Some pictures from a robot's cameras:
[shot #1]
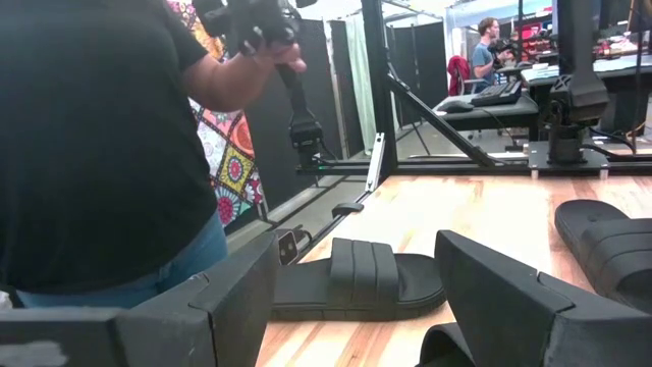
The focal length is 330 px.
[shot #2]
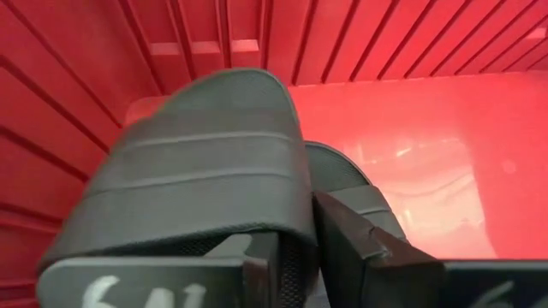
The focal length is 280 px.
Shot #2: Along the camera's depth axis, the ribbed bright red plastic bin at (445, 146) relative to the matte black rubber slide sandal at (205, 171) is farther.
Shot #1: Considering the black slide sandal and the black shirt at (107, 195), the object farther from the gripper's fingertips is the black shirt.
